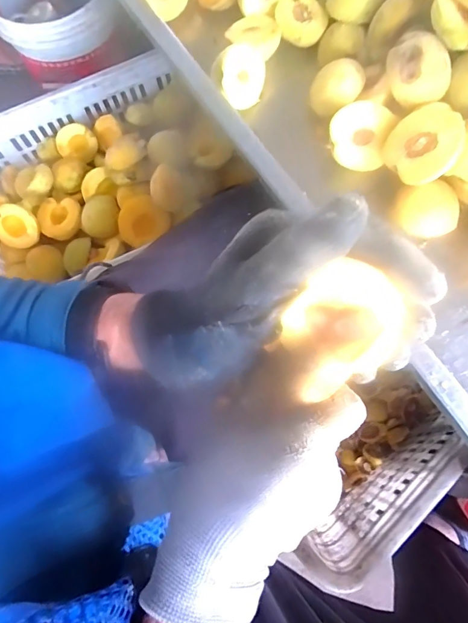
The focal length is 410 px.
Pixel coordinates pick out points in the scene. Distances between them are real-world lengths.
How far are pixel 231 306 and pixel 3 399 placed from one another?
0.412 feet

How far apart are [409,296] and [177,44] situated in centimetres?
43.8

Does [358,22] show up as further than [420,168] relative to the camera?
Yes

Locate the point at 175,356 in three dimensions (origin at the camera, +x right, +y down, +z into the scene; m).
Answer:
(-0.030, 0.023, 0.212)

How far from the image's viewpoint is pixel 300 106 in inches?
20.93

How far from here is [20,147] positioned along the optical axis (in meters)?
0.748

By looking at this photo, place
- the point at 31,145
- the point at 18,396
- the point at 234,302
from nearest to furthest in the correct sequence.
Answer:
the point at 234,302 → the point at 18,396 → the point at 31,145

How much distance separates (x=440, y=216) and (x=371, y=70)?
0.186 m

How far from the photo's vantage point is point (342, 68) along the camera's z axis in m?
0.438

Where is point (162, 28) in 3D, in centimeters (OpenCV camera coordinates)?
(-8.4, -33.4, 48.4)

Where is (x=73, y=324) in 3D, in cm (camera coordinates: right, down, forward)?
(-9.5, 0.8, 24.3)

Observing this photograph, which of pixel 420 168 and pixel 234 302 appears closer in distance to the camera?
pixel 234 302

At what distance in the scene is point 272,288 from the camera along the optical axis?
0.178m

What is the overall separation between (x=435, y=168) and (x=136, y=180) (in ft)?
1.452

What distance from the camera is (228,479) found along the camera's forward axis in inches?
8.40

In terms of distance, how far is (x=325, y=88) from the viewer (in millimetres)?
449

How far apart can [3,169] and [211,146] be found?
1.348 feet

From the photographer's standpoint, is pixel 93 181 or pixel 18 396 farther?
pixel 93 181

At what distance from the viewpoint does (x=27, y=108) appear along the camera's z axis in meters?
0.703

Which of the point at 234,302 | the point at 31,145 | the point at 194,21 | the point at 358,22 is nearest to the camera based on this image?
the point at 234,302

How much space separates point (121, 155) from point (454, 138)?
46.4 cm

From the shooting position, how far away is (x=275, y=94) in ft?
1.791

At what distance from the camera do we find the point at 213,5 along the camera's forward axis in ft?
1.737
